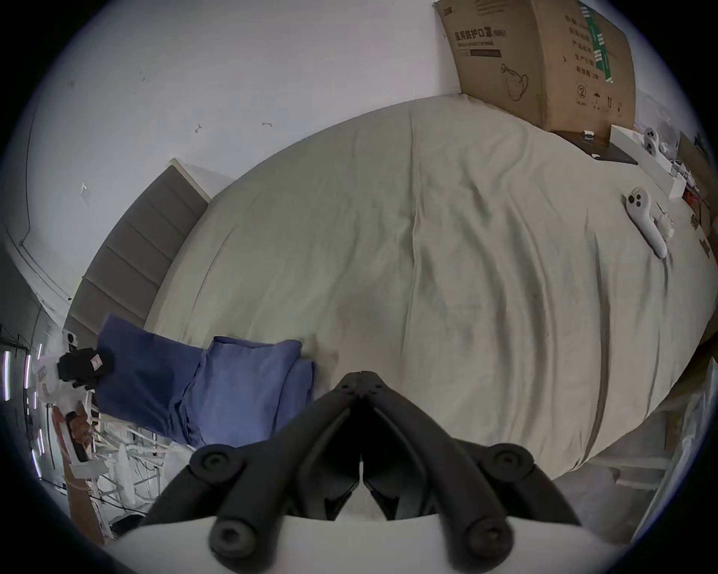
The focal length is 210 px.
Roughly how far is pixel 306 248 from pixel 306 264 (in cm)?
3.4

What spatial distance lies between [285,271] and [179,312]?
0.378m

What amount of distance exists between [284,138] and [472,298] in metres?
1.085

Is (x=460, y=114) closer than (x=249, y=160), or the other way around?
(x=460, y=114)

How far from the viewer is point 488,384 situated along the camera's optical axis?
0.145 m

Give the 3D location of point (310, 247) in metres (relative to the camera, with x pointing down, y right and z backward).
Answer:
(-0.062, -0.076, -0.323)

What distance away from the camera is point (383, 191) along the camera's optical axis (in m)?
0.334

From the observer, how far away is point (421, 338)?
0.190 m

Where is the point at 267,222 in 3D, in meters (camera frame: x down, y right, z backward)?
(-0.147, -0.207, -0.438)

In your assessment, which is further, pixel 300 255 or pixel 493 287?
pixel 300 255

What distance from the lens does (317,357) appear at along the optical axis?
0.220 m

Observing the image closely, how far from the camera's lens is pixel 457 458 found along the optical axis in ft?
0.144

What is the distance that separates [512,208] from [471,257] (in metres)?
0.107

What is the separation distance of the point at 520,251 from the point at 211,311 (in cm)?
50.4

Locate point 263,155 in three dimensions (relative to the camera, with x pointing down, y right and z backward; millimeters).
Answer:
(-681, -492, -885)

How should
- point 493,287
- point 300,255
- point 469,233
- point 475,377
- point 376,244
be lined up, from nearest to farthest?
point 475,377, point 493,287, point 469,233, point 376,244, point 300,255

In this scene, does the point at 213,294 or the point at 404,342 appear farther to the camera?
the point at 213,294

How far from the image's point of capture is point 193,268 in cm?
52.1

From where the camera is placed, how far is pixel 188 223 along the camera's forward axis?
854 millimetres

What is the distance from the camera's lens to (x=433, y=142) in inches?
14.92

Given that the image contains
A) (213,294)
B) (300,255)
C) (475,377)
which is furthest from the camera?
(213,294)

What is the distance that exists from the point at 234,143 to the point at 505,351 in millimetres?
1275

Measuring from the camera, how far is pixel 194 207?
0.896m
